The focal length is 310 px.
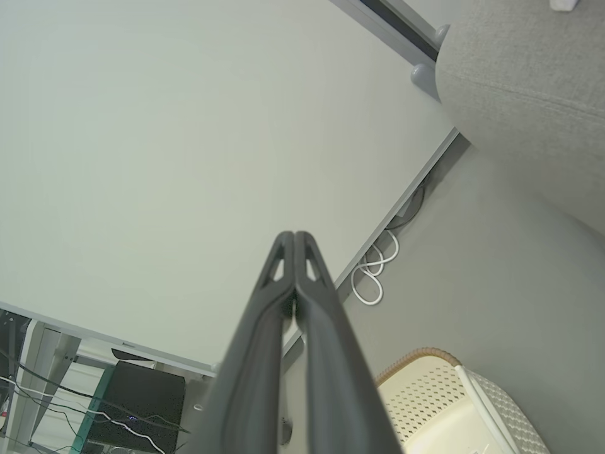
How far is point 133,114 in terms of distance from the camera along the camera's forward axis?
0.573 metres

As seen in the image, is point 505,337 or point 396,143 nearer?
point 505,337

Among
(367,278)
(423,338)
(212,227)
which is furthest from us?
(367,278)

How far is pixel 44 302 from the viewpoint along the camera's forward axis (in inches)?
29.17

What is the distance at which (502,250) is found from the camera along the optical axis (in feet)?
1.822

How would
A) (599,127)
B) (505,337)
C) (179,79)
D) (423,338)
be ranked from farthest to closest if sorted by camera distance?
1. (423,338)
2. (179,79)
3. (505,337)
4. (599,127)

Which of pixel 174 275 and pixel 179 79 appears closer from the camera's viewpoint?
pixel 179 79

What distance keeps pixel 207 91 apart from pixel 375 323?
637 millimetres

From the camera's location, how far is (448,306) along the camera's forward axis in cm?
60.5

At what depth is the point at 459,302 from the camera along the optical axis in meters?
0.588

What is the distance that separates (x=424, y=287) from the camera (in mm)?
675

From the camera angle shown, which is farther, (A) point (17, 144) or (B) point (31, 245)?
(B) point (31, 245)

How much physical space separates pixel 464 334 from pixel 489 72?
451mm

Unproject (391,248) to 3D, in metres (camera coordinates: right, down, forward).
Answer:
(0.234, 0.057, 0.821)

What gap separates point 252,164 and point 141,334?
1.874ft

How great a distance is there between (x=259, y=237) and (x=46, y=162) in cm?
45.7

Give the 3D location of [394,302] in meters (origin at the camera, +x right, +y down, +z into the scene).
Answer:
(0.216, 0.179, 0.732)

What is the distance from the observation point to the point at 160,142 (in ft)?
1.983

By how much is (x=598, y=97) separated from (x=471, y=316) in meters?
0.462

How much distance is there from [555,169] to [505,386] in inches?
14.74

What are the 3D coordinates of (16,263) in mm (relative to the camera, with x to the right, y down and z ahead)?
(-662, 86, 681)

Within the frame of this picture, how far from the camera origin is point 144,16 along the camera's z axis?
0.503 m

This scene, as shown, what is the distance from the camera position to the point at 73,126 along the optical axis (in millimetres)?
565
